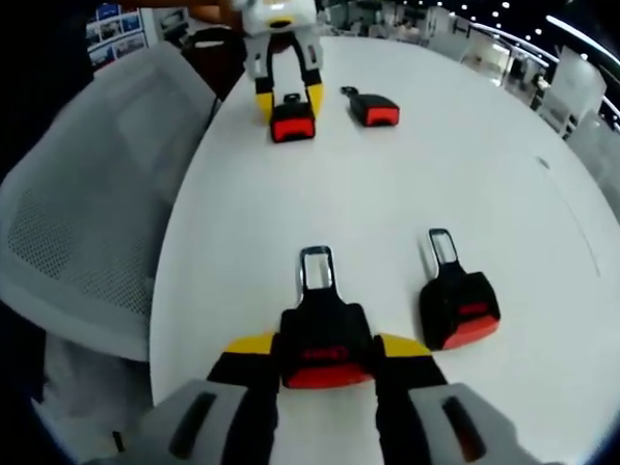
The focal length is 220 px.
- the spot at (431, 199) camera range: 0.179 m
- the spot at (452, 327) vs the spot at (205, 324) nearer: the spot at (452, 327)
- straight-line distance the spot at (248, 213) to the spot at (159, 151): 0.171 m
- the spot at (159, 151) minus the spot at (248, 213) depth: 0.037 m
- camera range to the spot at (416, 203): 0.177 m
